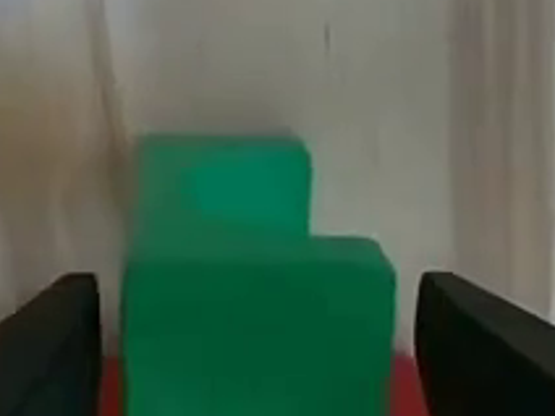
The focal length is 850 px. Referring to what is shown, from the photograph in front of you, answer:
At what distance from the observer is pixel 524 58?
14.9 cm

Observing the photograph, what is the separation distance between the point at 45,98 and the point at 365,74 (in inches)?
2.13

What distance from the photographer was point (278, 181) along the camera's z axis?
131 millimetres

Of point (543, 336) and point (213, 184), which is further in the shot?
point (213, 184)

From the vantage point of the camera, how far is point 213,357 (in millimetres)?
93

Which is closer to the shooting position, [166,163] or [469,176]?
[166,163]

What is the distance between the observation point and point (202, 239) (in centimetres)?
10.0

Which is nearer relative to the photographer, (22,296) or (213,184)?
(213,184)

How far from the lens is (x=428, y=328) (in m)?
0.107

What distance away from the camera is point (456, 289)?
0.337 feet

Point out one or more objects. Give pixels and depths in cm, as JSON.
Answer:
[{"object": "small green rectangular block", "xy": [252, 349], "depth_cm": 9.3}]

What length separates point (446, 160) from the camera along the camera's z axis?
0.500 ft

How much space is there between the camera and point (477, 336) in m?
0.092

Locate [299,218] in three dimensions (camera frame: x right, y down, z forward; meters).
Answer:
(0.003, 0.001, 0.129)

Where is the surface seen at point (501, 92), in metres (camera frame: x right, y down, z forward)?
(0.038, -0.020, 0.151)

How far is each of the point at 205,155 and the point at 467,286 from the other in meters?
0.047

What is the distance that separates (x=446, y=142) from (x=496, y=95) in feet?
0.038
